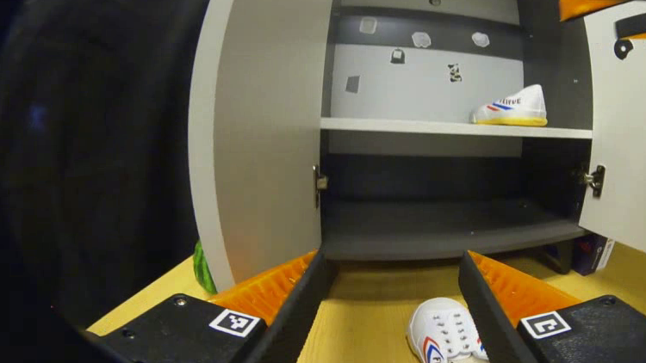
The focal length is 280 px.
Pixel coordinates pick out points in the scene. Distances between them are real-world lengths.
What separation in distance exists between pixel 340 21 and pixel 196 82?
589 millimetres

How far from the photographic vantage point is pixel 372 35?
0.54 m

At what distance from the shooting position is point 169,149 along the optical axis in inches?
25.49

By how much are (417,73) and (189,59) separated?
0.62 metres

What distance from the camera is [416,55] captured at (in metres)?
0.53

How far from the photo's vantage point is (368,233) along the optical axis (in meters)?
0.42

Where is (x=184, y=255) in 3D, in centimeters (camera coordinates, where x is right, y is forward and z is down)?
(-41.4, 70.7, 25.5)

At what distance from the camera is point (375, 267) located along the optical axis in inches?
20.06

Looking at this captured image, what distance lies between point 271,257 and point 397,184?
1.493ft

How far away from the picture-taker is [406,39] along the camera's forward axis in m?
0.53

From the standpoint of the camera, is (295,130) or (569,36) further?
(569,36)

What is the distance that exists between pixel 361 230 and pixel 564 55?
0.55m

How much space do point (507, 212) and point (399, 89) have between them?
0.38 metres

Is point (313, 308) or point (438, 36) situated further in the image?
point (438, 36)

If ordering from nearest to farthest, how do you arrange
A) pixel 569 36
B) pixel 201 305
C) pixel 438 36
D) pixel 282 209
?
1. pixel 201 305
2. pixel 282 209
3. pixel 569 36
4. pixel 438 36

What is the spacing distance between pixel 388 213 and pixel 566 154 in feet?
1.22

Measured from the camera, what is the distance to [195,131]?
0.354ft

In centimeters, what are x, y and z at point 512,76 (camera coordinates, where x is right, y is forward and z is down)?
(44.5, 49.5, -27.6)

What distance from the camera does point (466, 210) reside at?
0.48 metres

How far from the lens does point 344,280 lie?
0.47 metres

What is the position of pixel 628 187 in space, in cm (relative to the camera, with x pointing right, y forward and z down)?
(42.1, 20.8, 4.1)

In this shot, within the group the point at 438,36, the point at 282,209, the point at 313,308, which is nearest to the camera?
the point at 313,308

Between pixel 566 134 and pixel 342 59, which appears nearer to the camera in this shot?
pixel 566 134
